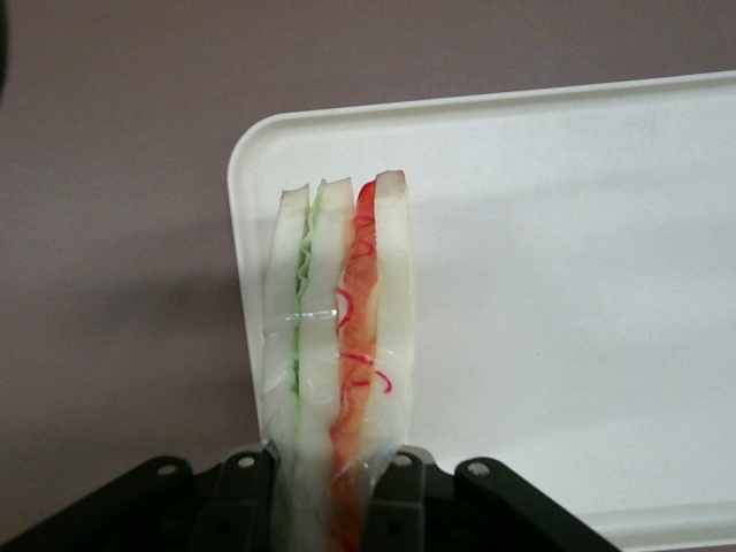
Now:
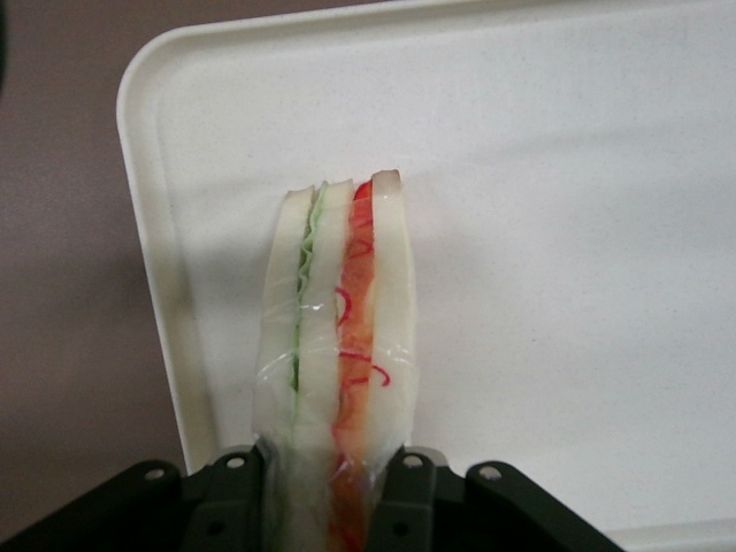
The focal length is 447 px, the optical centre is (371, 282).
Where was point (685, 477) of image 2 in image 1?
[661, 469]
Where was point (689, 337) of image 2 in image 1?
[662, 354]
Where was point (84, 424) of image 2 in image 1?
[180, 413]
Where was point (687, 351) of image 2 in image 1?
[660, 365]
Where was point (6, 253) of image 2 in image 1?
[131, 276]
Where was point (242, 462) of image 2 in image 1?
on the gripper
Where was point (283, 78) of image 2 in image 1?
[351, 150]
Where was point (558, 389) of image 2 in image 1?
[558, 393]
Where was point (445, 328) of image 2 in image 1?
[469, 342]
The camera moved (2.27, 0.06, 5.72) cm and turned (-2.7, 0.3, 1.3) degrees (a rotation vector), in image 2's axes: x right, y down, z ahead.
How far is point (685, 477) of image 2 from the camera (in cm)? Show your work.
Match in image 1: (661, 469)
Lens distortion: small
Corrected for the turn = (661, 469) rotated by (2.7, -0.3, -1.3) degrees = (656, 438)
Disparity in y = 438 - 477 = -39 px
Pixels from centre = 438 - 282 = 156 px
Depth = (focal length * move down - pixels from centre * move ahead) / disparity = (447 * 0.06 - 156 * 5.72) / (-39) = (26.82 - 892.32) / (-39) = -865.5 / (-39) = 22.2 cm
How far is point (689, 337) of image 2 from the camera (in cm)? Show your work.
Match in image 1: (662, 354)
Lens distortion: small
Corrected for the turn = (662, 354) rotated by (2.7, -0.3, -1.3) degrees = (658, 326)
Disparity in x = 658 - 689 = -31 px
Pixels from centre = 658 - 371 = 287 px
Depth = (focal length * move right - pixels from centre * move ahead) / disparity = (447 * 2.27 - 287 * 5.72) / (-31) = (1014.69 - 1641.64) / (-31) = -626.95 / (-31) = 20.2 cm
